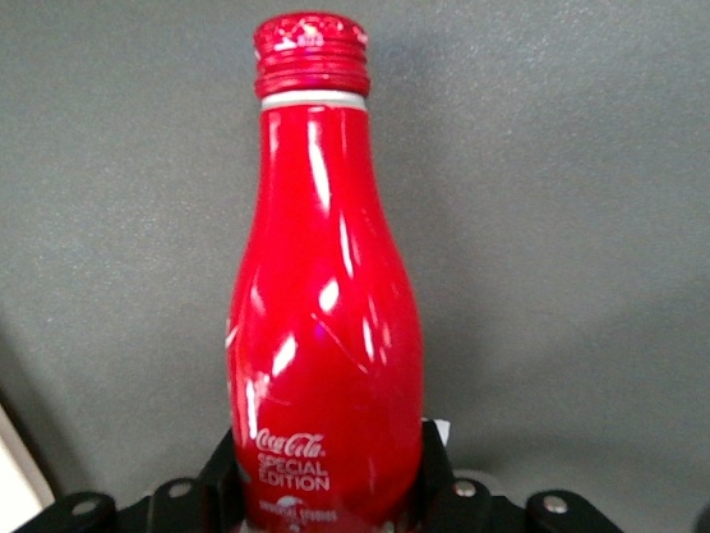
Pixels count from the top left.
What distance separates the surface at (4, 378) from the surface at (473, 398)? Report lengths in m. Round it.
0.16
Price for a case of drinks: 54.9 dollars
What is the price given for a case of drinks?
The case of drinks is priced at 54.9 dollars.
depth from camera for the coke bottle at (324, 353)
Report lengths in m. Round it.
0.10
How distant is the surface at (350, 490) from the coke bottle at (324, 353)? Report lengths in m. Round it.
0.03
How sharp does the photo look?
The photo is a little soft and grainy, so the small lettering is not crisp.
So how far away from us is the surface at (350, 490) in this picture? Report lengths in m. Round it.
0.11
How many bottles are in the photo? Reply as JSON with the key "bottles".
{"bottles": 1}
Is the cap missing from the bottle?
No, it's on.
